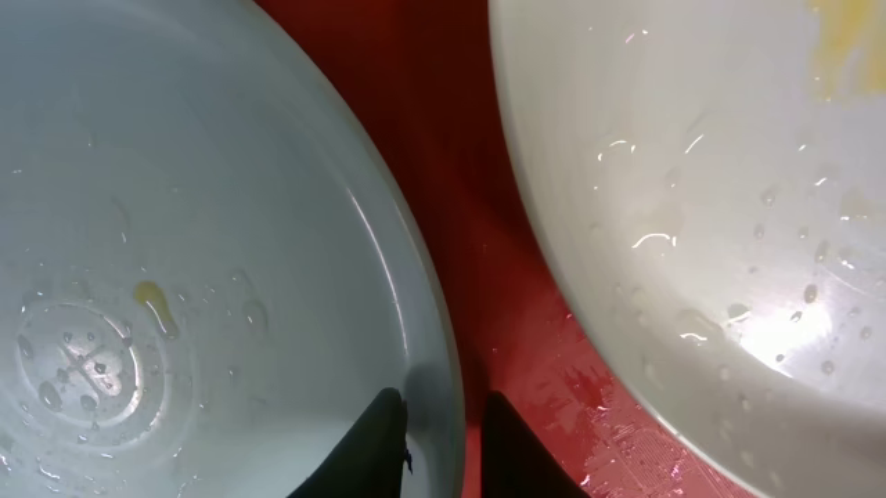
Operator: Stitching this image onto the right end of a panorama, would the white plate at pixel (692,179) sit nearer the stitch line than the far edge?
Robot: No
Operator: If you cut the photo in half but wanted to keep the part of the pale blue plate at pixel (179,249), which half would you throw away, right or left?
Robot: Right
